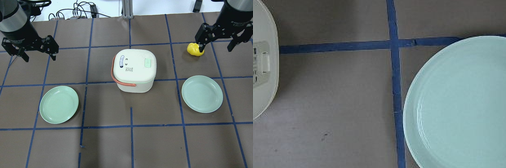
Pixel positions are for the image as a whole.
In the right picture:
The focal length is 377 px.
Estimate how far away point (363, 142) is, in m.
0.489
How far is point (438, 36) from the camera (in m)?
0.463
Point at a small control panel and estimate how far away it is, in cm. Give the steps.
Location: (255, 67)
Endpoints: (256, 42), (257, 86)
Size in the image = √((257 − 256)² + (86 − 42)²) = 44 px
Actual size ≈ 4.2 cm
Depth = focal length × actual size ÷ size in the image = 377 × 4.2 ÷ 44 = 36.0 cm
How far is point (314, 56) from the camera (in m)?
0.463
